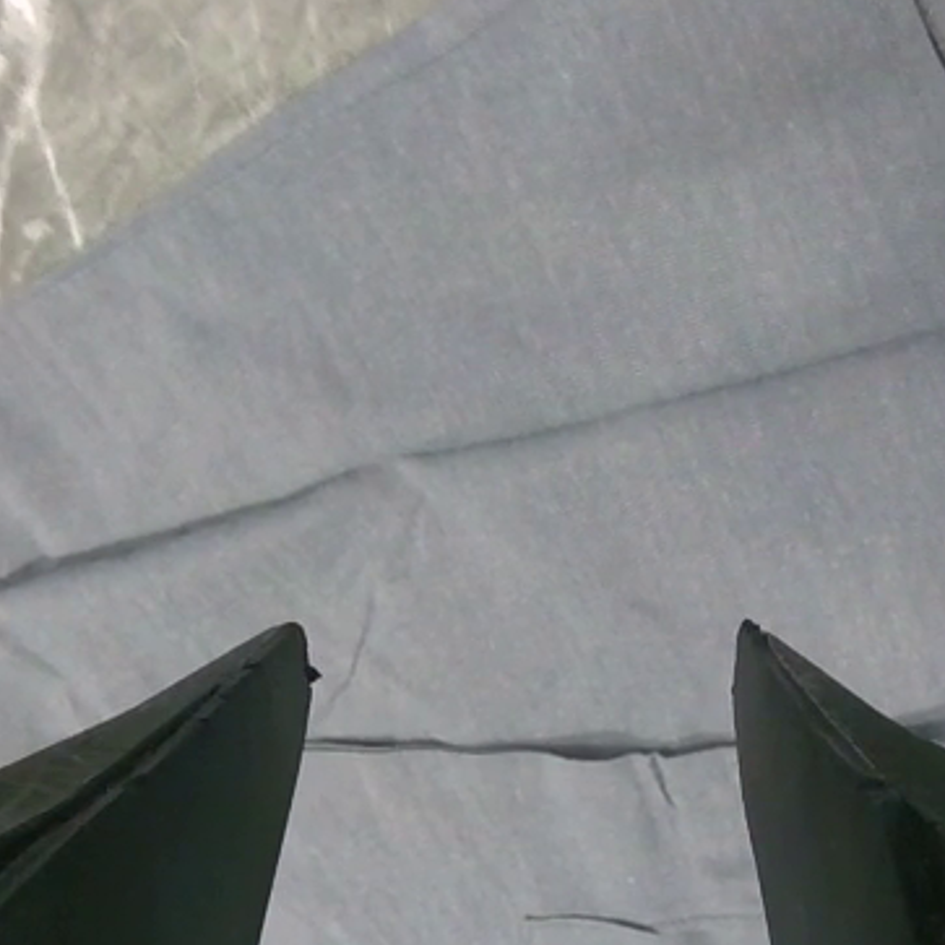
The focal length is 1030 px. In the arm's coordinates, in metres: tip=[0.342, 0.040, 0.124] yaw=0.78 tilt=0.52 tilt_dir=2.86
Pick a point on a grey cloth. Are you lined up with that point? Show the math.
Grey cloth: pixel (667, 303)
Going straight down, the gripper lands at: (658, 418)
Gap right in the image ≈ 0.001 m
Gap up in the image ≈ 0.028 m
Image right, in the arm's axes = (cos(yaw), sin(yaw)) = (cos(0.78), sin(0.78)) = (0.711, 0.703)
Image up, in the arm's axes = (-sin(yaw), cos(yaw)) = (-0.703, 0.711)
Move = gap right × image right + gap up × image up = 0.001 × (0.711, 0.703) + 0.028 × (-0.703, 0.711) = (-0.019, 0.021) m
Target = tip + move = (0.342, 0.040) + (-0.019, 0.021) = (0.323, 0.061) m
Length of the move = √((-0.019)² + 0.021²) = 0.028 m
Lined up (within 0.02 m)? 0.028 ≥ 0.02, so no
